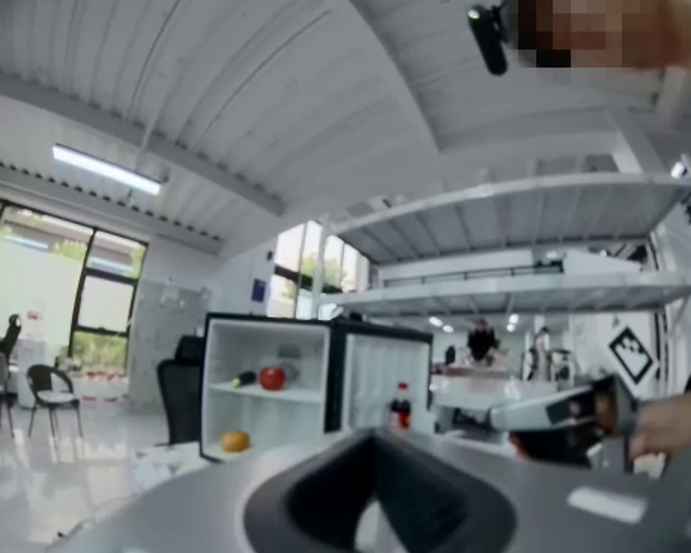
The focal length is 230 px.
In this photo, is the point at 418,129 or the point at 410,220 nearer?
the point at 410,220

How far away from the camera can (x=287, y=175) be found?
2.394 m

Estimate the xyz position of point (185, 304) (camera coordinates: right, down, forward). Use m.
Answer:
(-2.446, 0.343, 3.114)

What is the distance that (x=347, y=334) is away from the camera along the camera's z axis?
0.545m

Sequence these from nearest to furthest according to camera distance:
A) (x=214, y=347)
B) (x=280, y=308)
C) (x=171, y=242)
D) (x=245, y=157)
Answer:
(x=214, y=347) → (x=245, y=157) → (x=171, y=242) → (x=280, y=308)

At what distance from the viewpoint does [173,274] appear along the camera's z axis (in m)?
3.190

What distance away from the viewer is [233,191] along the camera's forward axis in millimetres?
2367

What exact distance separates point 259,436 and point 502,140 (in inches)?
90.03

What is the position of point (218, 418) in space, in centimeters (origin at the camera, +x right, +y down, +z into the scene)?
(-42.2, 43.7, 59.5)

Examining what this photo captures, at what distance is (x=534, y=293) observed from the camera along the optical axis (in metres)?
0.725

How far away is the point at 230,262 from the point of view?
4.095 m

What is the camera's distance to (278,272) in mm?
5087

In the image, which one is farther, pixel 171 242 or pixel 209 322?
pixel 171 242

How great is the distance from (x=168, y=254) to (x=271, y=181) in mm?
2171

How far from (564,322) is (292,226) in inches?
234.39

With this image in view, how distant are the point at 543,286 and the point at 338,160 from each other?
80.17 inches

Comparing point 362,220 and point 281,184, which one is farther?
point 281,184

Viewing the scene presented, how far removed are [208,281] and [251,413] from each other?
3.599 metres

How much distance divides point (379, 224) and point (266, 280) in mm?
3899

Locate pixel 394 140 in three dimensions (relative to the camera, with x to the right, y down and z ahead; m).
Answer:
(0.395, -1.190, 1.843)

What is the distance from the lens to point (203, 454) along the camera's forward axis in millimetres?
502

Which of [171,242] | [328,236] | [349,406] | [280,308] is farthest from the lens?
[280,308]

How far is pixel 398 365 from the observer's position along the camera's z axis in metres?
0.627
